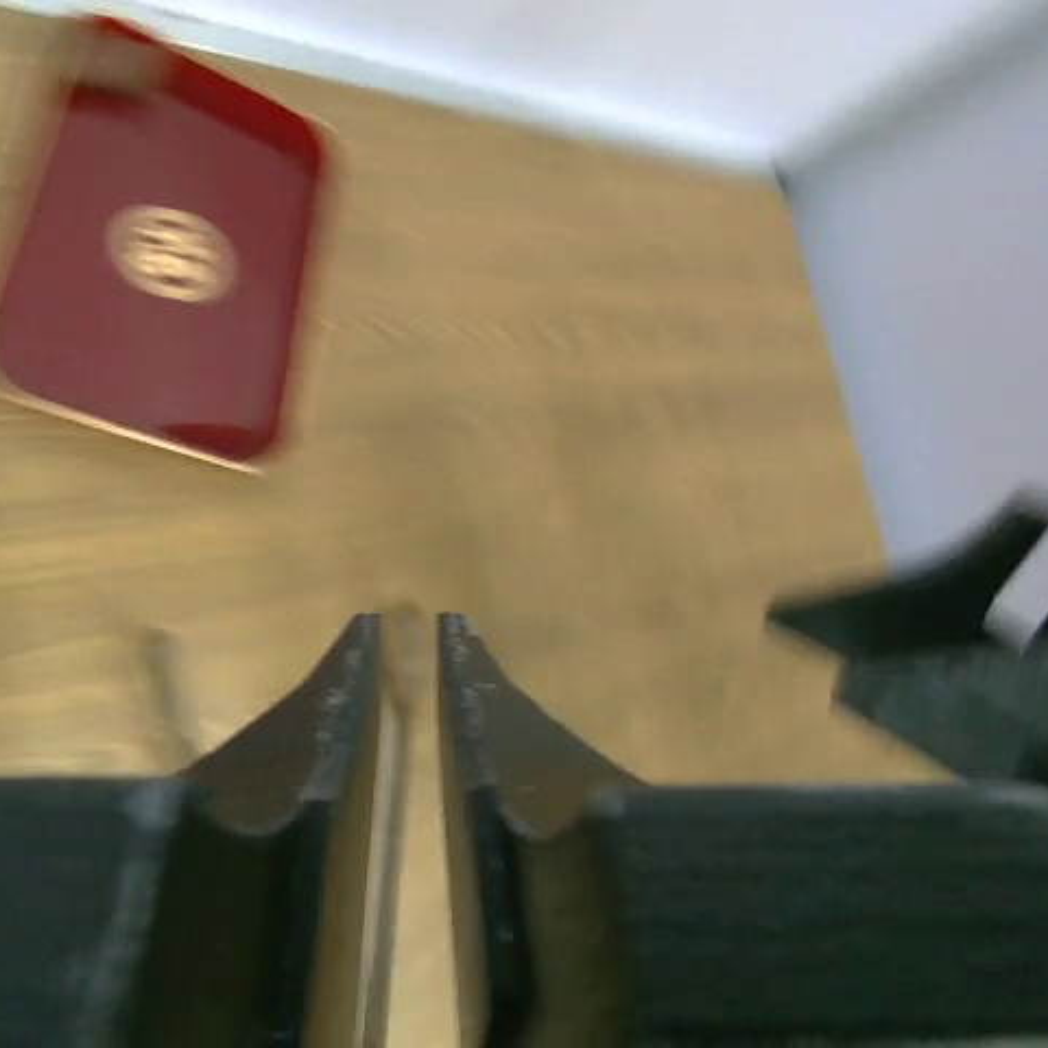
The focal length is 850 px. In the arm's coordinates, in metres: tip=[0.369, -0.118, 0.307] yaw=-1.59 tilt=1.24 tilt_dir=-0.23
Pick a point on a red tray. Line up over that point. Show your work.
Red tray: pixel (138, 311)
Where the gripper would land: (81, 725)
Error right in the picture: about 0.006 m
Error up in the picture: about 0.216 m
Picture right, in the arm's axes = (cos(yaw), sin(yaw)) = (cos(-1.59), sin(-1.59)) = (-0.019, -1.000)
Picture up, in the arm's axes = (-sin(yaw), cos(yaw)) = (1.000, -0.019)
Move = error right * picture right + error up * picture up = 0.006 * (-0.019, -1.000) + 0.216 * (1.000, -0.019) = (0.216, -0.010) m
New position = tip + move = (0.369, -0.118) + (0.216, -0.010) = (0.585, -0.128) m
Distance to move = sqrt(0.216^2 + (-0.010)^2) = 0.216 m
Lined up already (within 0.02 m)? 0.216 >= 0.02, so no
